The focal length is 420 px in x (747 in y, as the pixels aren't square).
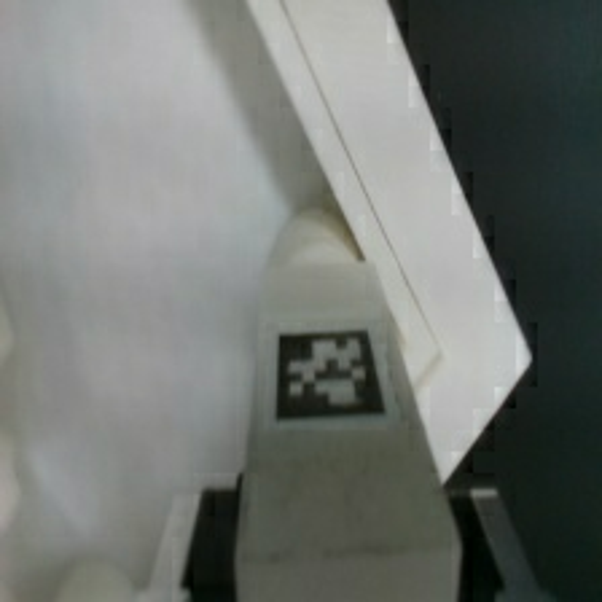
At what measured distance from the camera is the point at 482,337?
12.7 centimetres

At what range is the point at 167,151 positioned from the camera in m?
0.14

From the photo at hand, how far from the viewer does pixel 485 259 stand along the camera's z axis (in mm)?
123

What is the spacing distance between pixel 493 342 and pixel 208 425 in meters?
0.10

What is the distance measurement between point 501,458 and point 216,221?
0.12 metres

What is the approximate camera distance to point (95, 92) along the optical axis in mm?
133

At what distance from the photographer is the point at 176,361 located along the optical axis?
151 millimetres

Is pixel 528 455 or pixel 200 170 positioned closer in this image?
pixel 200 170

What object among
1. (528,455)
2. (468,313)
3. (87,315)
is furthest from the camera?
(528,455)

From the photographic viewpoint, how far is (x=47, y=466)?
0.16m

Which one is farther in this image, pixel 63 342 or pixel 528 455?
pixel 528 455

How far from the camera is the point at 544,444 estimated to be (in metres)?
0.17

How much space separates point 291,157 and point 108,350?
0.244 ft

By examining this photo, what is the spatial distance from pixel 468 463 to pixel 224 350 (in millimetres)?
98

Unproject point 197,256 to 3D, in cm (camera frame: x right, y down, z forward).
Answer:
(-3.7, -0.8, 14.4)

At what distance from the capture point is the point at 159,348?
0.491ft

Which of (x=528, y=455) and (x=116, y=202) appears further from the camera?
(x=528, y=455)

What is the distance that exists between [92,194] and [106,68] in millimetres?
23

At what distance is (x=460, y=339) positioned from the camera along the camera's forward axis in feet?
0.42

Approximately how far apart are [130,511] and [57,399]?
0.04m

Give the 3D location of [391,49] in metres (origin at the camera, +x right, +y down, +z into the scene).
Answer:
(0.022, -0.036, 0.110)

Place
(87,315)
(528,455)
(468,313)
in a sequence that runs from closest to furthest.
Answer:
(468,313) → (87,315) → (528,455)

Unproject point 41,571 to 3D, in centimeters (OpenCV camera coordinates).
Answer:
(-10.2, 6.0, 16.4)
